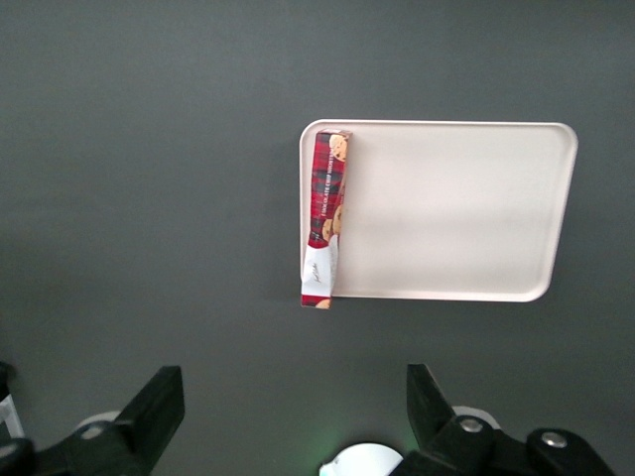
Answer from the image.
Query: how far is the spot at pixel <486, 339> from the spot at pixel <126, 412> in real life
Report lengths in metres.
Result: 0.565
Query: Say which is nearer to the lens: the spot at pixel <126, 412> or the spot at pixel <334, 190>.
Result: spot at pixel <126, 412>
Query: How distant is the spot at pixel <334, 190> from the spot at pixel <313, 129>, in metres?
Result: 0.092
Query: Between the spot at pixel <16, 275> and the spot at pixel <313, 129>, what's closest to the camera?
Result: spot at pixel <313, 129>
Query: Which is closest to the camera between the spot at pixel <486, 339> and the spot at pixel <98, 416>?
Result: spot at pixel <486, 339>
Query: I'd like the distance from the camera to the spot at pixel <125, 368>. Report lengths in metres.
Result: 0.628
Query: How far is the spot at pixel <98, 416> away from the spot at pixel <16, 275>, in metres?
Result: 0.281
